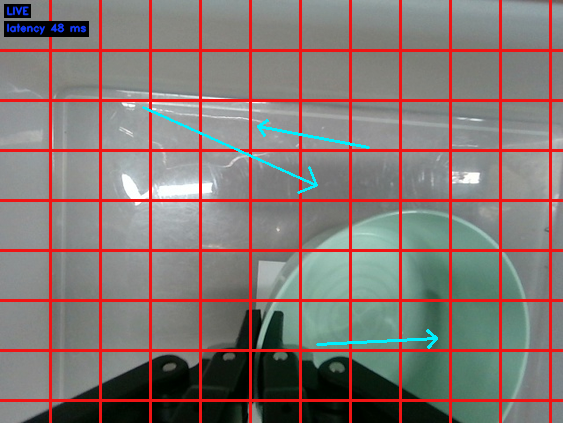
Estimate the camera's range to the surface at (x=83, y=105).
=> Maybe 19.3 centimeters.
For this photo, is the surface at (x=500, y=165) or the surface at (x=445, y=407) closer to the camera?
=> It's the surface at (x=445, y=407).
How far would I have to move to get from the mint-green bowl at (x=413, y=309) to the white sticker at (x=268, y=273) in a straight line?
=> It's about 8.6 centimeters.
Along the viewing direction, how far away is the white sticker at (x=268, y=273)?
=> Its depth is about 20.6 centimeters.
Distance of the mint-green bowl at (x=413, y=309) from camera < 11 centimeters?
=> No.
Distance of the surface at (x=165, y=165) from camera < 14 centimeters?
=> No.
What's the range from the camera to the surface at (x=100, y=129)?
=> Close to 19.5 centimeters.
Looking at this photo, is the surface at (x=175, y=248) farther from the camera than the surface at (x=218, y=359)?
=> Yes.
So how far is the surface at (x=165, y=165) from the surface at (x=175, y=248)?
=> approx 5.0 centimeters
